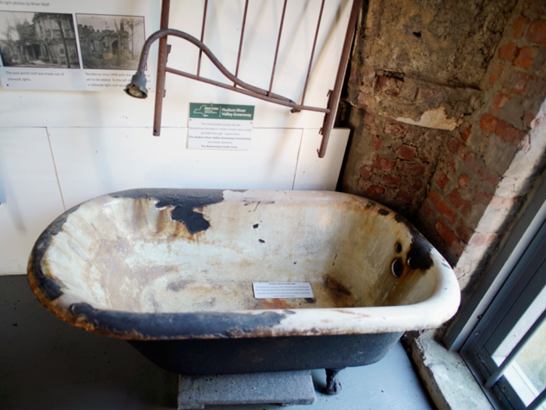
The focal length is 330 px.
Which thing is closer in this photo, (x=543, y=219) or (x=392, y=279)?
(x=543, y=219)

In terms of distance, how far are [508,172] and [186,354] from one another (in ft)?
4.28

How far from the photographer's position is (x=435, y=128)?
1.54 meters

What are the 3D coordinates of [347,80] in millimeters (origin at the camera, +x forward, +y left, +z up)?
(1683, -378, 633)

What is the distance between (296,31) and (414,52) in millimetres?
511

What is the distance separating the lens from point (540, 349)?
4.43 feet

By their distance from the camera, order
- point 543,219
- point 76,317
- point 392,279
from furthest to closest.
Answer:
point 392,279
point 543,219
point 76,317

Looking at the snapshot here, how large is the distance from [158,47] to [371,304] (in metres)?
1.47

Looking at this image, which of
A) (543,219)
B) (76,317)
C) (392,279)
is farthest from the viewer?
(392,279)

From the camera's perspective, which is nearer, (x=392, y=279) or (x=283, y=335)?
(x=283, y=335)

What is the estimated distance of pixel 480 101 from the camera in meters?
1.35

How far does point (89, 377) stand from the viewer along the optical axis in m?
1.41

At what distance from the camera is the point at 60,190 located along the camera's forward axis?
1644 millimetres

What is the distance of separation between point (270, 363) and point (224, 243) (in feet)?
2.16

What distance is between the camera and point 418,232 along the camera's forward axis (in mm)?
1467

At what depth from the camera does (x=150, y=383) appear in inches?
55.8

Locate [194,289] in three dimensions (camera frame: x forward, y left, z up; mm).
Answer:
(1644, 388, -417)

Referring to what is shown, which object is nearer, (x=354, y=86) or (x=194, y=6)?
(x=194, y=6)

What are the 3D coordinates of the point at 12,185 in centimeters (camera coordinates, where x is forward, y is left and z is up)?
(158, 125, 9)

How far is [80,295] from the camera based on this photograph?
1.00 metres

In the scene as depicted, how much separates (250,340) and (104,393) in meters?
0.76

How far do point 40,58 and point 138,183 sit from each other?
0.65m

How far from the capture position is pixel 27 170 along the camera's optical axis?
1.56 m
